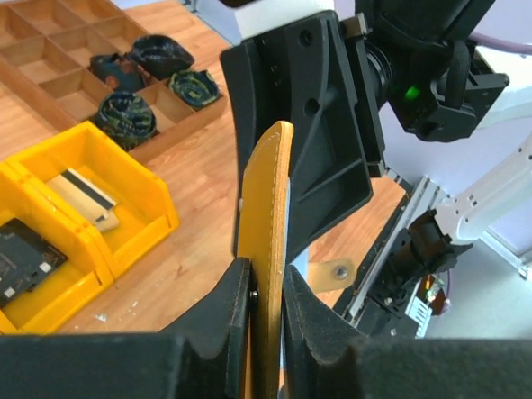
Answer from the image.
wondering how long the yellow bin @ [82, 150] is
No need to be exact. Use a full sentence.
At full length, the yellow bin @ [82, 150] measures close to 19 centimeters.
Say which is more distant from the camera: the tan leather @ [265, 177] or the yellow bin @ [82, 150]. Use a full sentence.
Checking the tan leather @ [265, 177] against the yellow bin @ [82, 150], the farther from the camera turns out to be the yellow bin.
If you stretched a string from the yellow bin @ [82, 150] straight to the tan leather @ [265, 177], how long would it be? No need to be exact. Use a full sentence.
The estimated distance from the tan leather @ [265, 177] to the yellow bin @ [82, 150] is 50 centimeters.
